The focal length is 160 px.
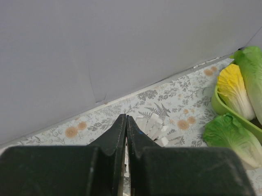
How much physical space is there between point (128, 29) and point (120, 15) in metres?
0.047

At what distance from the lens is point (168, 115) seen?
58.8cm

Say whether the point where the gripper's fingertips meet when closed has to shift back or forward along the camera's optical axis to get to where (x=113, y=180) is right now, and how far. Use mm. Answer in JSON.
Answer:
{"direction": "back", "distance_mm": 90}

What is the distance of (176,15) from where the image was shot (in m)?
0.421

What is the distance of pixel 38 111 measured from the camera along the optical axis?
1.560 feet

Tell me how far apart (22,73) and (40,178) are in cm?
39.0

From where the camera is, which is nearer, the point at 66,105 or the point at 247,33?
the point at 66,105

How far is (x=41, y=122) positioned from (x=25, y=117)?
0.058 meters

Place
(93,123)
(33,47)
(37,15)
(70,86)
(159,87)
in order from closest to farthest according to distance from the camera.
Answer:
(37,15) < (33,47) < (70,86) < (93,123) < (159,87)

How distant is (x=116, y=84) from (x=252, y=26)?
2.105ft

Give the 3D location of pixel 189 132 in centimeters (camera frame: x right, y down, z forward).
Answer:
(21.4, 11.7, 56.0)

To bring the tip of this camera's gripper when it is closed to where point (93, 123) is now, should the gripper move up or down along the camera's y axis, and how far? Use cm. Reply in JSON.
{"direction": "down", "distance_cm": 6.4}

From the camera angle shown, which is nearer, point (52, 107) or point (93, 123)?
point (52, 107)

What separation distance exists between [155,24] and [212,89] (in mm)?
401

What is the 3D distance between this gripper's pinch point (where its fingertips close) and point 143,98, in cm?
47.2

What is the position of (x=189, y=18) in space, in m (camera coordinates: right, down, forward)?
(0.175, -0.231, 0.455)

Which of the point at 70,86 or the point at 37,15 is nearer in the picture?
the point at 37,15

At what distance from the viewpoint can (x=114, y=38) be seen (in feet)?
1.272

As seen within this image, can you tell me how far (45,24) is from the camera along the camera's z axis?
28.7 cm

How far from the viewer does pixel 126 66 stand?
0.499 meters

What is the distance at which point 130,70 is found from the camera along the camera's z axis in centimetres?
52.7

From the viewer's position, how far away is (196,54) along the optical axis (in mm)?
651

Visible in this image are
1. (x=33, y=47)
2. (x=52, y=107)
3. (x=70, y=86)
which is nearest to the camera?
(x=33, y=47)

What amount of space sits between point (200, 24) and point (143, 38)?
21.1cm

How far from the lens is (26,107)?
43.5 cm

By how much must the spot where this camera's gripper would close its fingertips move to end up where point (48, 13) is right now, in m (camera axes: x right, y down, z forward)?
(-0.136, -0.168, 0.125)

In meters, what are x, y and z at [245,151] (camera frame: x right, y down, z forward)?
(0.344, 0.152, 0.462)
